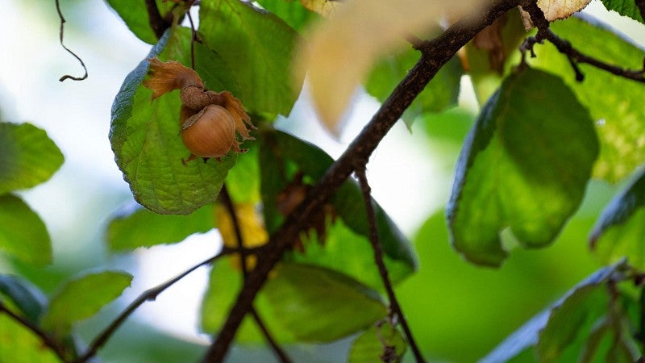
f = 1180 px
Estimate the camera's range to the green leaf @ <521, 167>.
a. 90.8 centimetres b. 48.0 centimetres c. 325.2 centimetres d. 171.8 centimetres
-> b
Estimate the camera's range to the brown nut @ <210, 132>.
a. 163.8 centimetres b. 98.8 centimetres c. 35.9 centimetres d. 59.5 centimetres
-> c
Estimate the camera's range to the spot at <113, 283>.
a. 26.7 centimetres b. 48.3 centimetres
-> b
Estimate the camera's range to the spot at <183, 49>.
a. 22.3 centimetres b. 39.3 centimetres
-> b
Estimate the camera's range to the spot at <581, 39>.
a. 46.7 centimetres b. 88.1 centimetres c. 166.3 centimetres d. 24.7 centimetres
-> a
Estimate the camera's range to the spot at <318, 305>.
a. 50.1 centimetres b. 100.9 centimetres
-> a
